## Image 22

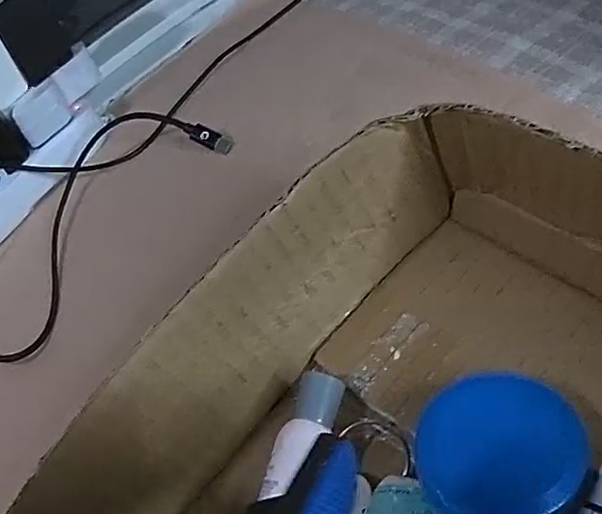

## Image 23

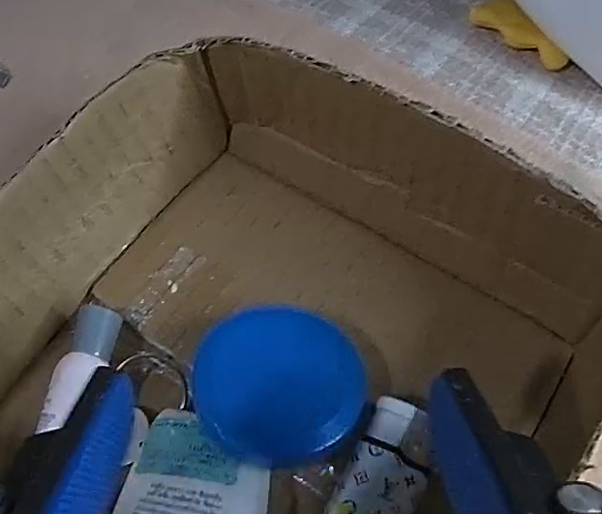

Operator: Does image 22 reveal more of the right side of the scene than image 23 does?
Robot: No
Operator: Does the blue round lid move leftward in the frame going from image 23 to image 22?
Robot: No
